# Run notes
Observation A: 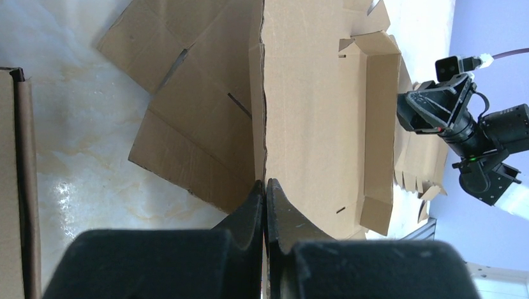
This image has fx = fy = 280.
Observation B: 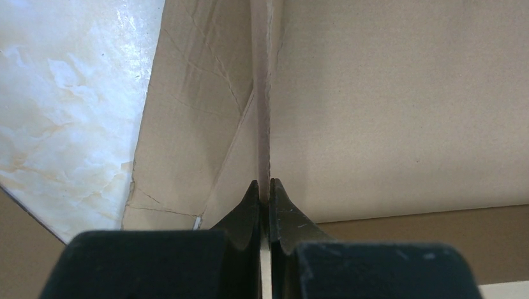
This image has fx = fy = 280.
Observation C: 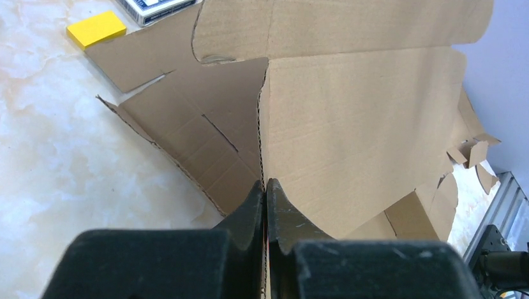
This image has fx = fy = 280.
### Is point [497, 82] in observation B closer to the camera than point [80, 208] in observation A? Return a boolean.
true

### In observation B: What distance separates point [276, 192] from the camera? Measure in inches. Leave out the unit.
4.7

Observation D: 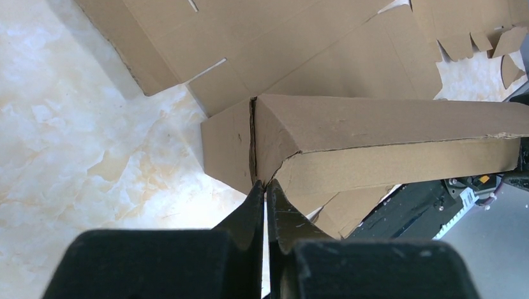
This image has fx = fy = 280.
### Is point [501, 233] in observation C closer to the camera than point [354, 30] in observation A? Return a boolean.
false

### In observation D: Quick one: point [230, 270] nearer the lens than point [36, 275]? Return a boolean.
true

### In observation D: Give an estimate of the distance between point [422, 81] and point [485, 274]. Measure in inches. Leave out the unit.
16.0

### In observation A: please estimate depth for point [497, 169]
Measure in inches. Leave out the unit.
17.8

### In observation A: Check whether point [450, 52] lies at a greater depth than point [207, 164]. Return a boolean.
true

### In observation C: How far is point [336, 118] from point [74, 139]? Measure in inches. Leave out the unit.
9.1

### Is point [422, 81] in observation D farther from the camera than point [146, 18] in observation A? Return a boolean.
true

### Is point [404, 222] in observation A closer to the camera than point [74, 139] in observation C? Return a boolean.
false

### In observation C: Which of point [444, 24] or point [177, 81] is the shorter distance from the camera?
point [444, 24]

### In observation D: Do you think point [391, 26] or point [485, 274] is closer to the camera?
point [391, 26]

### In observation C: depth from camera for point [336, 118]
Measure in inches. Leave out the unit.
8.0

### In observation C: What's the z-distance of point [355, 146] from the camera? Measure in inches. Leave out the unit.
8.9

